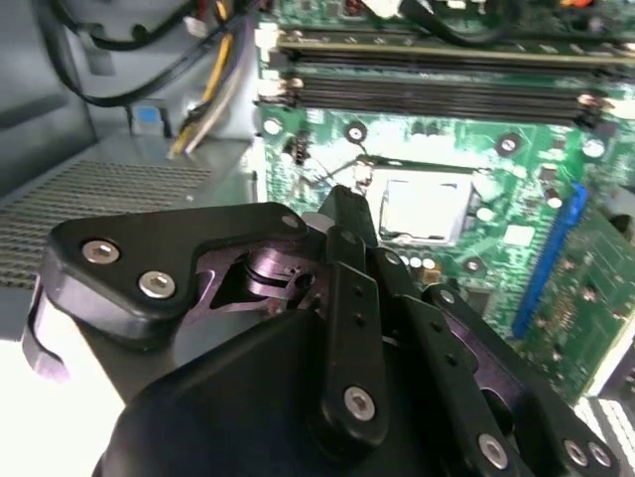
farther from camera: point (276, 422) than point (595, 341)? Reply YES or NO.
NO
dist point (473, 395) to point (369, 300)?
Point (369, 300) lies at a distance from point (473, 395) of about 29mm.
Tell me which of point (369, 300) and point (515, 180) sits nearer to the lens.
Between point (369, 300) and point (515, 180), the one that comes first in depth is point (369, 300).
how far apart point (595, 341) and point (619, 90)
Taking depth into account, point (595, 341) and point (619, 90) are 107mm apart.
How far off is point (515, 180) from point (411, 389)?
Point (411, 389) and point (515, 180) are 156mm apart.
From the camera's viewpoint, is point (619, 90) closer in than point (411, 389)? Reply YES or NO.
NO
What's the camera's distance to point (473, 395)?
The z-distance from the camera to point (473, 395) is 77mm.
